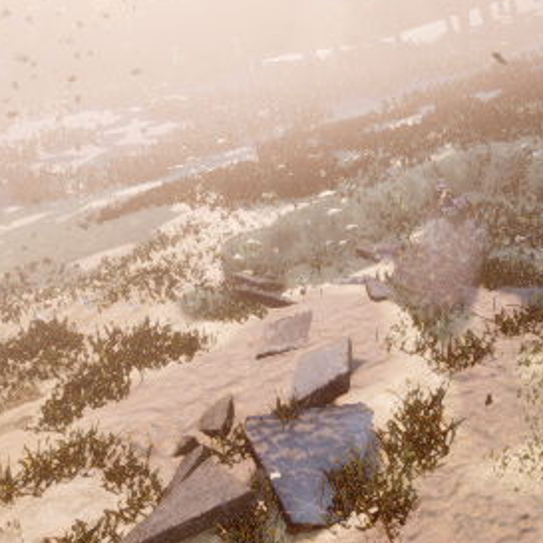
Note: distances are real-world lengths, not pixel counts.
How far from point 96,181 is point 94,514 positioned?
98.0ft

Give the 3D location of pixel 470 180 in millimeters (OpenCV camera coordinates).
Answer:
(6421, -2921, 19768)

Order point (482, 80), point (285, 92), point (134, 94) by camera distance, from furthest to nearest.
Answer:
point (134, 94) → point (285, 92) → point (482, 80)

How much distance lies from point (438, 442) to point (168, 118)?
46165 millimetres

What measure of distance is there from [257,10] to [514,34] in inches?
1257

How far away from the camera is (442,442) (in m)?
8.87

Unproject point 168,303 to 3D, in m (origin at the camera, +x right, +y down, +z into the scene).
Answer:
(-2.37, 0.60, 16.40)

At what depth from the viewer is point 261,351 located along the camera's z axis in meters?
13.1

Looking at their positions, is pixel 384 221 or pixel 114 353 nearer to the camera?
pixel 114 353

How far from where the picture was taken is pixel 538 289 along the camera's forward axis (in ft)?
38.8

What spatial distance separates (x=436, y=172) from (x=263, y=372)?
10700 millimetres

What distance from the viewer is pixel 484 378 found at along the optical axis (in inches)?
386

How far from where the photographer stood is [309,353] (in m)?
12.5

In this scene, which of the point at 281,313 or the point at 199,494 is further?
the point at 281,313

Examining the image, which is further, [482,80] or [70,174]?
[70,174]

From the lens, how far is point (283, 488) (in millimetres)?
8830

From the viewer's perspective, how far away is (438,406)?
31.4 feet

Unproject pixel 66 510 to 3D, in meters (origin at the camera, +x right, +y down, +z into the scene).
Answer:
(-2.62, 3.02, 10.01)

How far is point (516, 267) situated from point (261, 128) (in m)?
35.7

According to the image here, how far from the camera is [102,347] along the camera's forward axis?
48.2ft

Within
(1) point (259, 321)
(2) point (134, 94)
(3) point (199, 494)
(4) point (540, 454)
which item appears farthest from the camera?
(2) point (134, 94)

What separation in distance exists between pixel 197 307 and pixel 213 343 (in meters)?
1.75

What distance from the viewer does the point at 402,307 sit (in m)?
12.8
